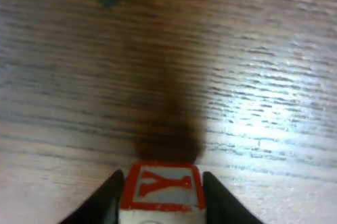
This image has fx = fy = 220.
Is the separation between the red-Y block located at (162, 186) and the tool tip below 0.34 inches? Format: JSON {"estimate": false}
